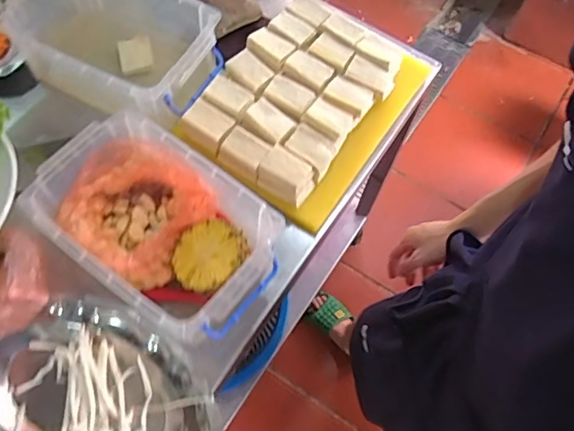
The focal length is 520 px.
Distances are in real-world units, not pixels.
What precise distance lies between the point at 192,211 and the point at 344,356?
911 millimetres

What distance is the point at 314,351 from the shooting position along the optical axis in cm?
148.6

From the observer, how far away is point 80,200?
75.0cm

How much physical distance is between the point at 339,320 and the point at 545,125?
45.70 inches

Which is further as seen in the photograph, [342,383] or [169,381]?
[342,383]

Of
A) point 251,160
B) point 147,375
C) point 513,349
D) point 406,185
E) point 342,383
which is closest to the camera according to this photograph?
point 513,349

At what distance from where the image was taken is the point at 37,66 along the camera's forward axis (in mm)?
886

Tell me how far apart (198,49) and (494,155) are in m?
1.495

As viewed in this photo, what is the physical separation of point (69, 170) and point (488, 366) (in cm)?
57.7

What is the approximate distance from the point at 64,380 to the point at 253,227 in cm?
33.8

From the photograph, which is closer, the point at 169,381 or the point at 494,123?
the point at 169,381

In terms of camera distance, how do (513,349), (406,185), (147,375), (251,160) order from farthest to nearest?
1. (406,185)
2. (251,160)
3. (147,375)
4. (513,349)

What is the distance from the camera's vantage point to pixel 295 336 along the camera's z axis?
1.486 meters

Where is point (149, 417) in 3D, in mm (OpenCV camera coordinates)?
(-184, 270, 684)

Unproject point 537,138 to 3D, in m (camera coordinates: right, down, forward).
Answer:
(0.963, -0.297, 2.006)

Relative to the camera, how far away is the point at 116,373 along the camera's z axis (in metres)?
0.702

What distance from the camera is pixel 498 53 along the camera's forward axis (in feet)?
7.007

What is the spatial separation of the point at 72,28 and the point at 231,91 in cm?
34.4

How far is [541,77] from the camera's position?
2116 millimetres

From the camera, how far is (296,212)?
0.836 m

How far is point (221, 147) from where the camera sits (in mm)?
821

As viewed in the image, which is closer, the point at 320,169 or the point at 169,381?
the point at 169,381

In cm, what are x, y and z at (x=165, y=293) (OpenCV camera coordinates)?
(-17.6, 11.4, 74.7)
